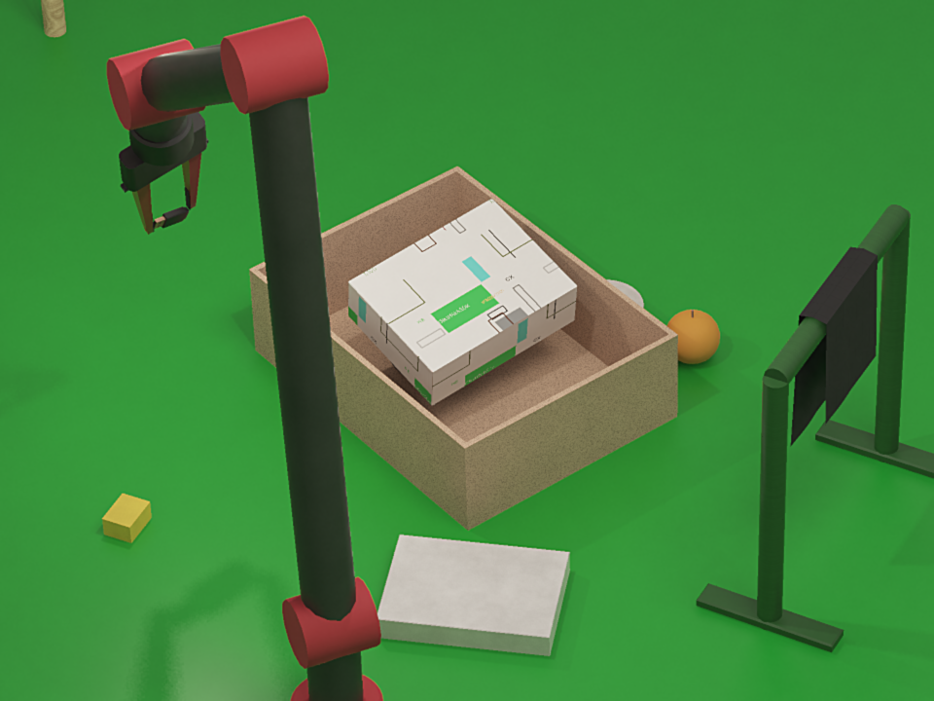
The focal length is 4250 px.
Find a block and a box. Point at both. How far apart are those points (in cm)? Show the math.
Block: at (126, 518), depth ≈ 466.2 cm
Box: at (461, 301), depth ≈ 475.4 cm
Offset across the image ≈ 43.8 cm
Depth offset = 475.4 − 466.2 = 9.2 cm
Straight-line distance = √(offset across the image² + depth offset²) = √(43.8² + 9.2²) = 44.8 cm
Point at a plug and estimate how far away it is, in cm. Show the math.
Pixel: (171, 217)
Edge pixels: (153, 224), (188, 211)
Size in the image = √((188 − 153)² + (224 − 211)²) = 37 px
Physical size ≈ 4.1 cm
Distance from the camera = focal length × physical size ÷ size in the image = 4250 × 4.1 ÷ 37 = 470.9 cm
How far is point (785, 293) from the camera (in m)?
4.967
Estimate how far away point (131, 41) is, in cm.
538.8
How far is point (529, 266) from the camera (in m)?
4.787
